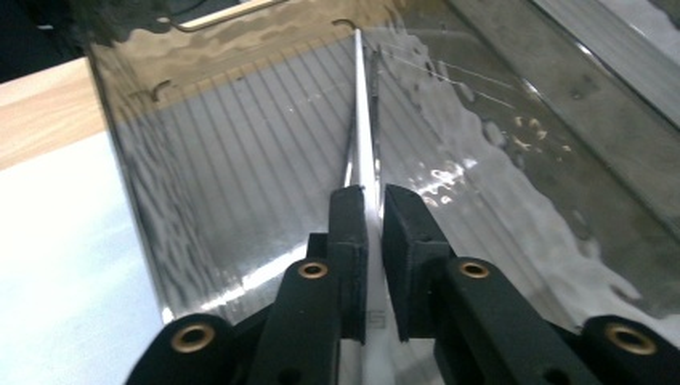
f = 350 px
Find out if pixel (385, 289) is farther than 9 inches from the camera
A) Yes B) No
B
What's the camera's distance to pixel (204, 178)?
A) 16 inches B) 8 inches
B
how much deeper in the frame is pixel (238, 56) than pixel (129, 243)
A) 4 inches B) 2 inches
B
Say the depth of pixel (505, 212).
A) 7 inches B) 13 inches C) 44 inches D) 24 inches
A
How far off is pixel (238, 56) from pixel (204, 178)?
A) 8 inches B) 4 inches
B
